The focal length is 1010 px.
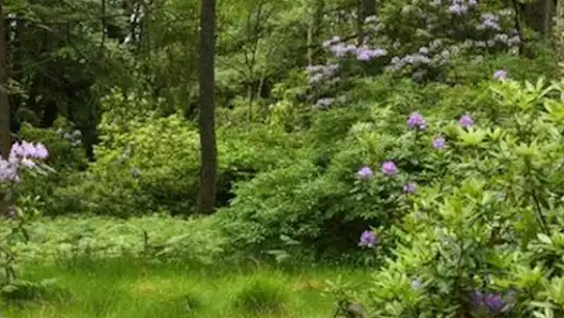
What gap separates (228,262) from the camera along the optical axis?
7.78 m

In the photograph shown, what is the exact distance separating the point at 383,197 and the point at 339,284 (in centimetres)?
330

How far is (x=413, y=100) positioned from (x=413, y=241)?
21.3ft

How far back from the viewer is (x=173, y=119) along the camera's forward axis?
16.5 metres

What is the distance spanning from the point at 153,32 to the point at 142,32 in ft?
3.88

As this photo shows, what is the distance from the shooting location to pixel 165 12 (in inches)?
853

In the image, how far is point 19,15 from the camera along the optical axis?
1879 centimetres

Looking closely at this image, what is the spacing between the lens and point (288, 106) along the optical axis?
1450cm

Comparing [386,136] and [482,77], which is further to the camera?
[482,77]

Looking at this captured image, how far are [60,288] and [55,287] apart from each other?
36 millimetres

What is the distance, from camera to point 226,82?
22070 millimetres

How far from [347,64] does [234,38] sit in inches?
424

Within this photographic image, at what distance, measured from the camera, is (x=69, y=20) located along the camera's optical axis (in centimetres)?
1931

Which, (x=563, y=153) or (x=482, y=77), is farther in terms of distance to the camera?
(x=482, y=77)

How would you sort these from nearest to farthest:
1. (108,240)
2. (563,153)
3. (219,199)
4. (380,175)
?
(563,153)
(380,175)
(108,240)
(219,199)

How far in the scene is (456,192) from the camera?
10.1 feet

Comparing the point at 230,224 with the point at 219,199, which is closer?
the point at 230,224

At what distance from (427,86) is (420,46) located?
1.31m

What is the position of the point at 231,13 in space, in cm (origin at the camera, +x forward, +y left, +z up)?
(2090, 104, 297)

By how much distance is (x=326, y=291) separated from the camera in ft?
17.9

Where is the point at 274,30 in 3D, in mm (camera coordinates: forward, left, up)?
(20160, 153, 2528)

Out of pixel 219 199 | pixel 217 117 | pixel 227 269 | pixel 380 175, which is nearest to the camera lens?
pixel 380 175

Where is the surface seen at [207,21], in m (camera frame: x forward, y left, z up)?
(11.84, 0.87, 1.59)
